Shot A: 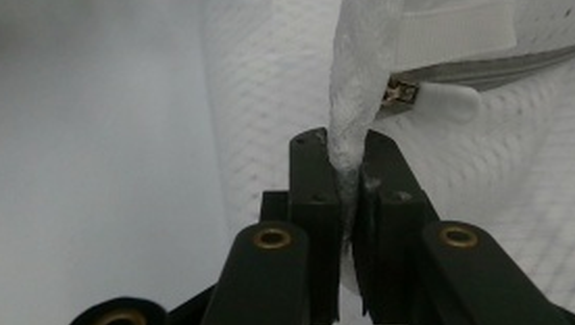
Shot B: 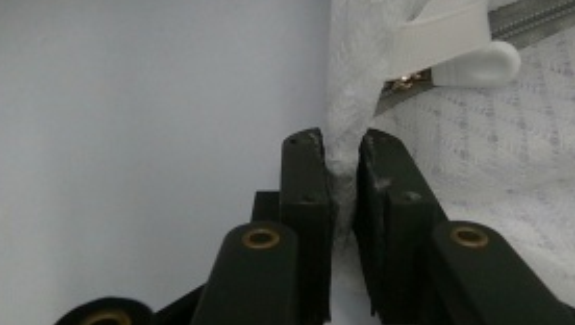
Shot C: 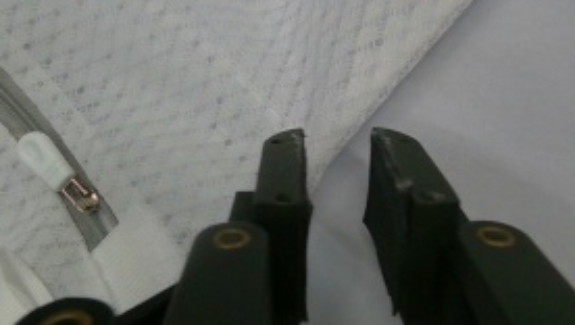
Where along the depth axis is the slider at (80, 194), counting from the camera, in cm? 13.7
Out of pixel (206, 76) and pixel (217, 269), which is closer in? pixel (217, 269)
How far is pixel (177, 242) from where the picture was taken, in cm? 11.5
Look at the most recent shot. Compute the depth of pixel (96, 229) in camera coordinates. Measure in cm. 13.2
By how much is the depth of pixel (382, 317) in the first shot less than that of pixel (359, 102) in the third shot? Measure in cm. 4.6
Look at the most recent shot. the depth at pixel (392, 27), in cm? 13.2
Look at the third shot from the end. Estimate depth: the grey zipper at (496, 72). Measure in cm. 15.2
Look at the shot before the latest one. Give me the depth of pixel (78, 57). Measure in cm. 16.7
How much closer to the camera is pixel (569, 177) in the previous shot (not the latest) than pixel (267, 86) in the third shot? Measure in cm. 2.5
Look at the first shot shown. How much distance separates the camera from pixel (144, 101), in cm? 21.7
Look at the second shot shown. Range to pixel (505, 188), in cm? 11.0
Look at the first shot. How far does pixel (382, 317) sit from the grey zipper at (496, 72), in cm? 10.9
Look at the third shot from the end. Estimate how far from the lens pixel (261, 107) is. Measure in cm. 19.4
